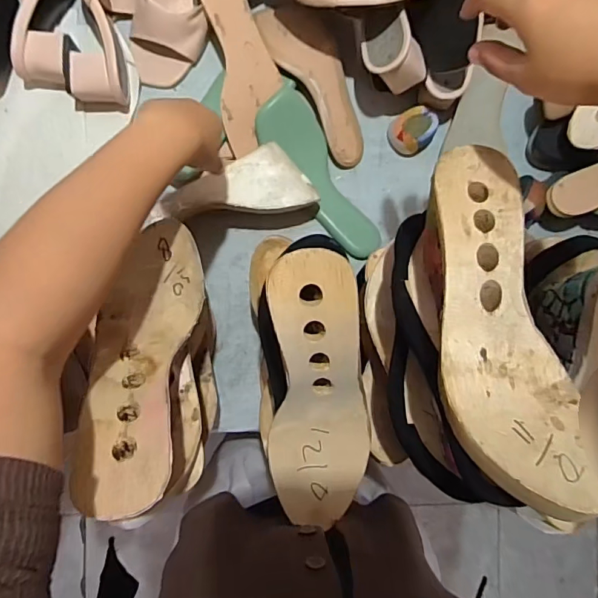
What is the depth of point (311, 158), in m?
0.585
